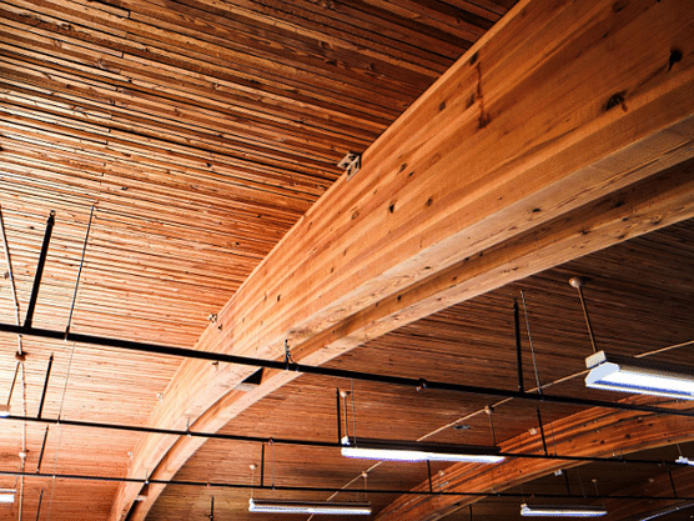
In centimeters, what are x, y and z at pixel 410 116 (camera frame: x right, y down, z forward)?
(42, -95, 378)

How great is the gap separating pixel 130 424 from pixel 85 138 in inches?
296

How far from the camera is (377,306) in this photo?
433 cm

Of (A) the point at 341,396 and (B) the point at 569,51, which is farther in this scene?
(A) the point at 341,396

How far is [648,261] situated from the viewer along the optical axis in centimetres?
531

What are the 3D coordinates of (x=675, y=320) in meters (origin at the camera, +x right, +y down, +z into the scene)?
(3.71, 0.68, 6.44)

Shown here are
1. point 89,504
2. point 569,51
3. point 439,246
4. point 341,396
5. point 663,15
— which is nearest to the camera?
point 663,15

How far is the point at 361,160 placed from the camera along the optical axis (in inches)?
169

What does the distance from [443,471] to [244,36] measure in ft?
38.6

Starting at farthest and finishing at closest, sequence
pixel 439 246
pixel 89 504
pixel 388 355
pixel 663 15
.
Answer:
pixel 89 504, pixel 388 355, pixel 439 246, pixel 663 15

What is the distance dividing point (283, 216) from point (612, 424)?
7.45 m

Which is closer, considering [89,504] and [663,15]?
[663,15]

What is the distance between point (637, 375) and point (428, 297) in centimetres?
181

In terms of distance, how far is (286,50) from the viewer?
3483 mm

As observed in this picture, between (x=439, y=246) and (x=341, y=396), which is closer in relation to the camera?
(x=439, y=246)

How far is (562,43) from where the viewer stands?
8.68ft

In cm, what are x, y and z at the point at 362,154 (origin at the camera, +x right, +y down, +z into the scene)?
(12, -80, 429)

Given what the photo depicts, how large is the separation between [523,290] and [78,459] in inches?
405

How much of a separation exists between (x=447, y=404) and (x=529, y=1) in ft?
23.6

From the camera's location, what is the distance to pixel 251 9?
3237 millimetres

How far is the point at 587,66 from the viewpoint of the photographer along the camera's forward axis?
247cm

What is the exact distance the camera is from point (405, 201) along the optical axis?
3478 mm

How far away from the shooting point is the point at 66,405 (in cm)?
951
